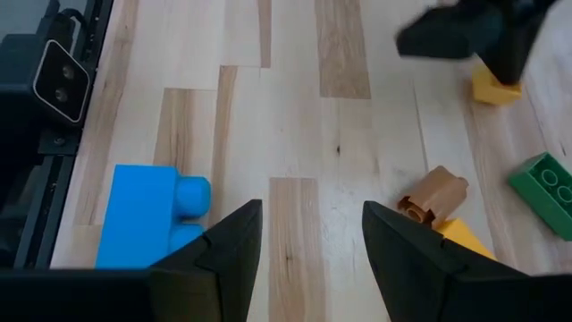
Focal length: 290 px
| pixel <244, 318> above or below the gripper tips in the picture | below |
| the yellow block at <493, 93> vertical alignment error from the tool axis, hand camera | 23 mm up |
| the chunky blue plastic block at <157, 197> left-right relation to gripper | left |
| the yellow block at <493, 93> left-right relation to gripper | right |
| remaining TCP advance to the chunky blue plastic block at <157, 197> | 63 mm |
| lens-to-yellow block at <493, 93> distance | 259 mm |
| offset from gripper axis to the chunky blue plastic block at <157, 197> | 90 mm left and 27 mm down |
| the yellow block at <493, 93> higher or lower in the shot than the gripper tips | higher |
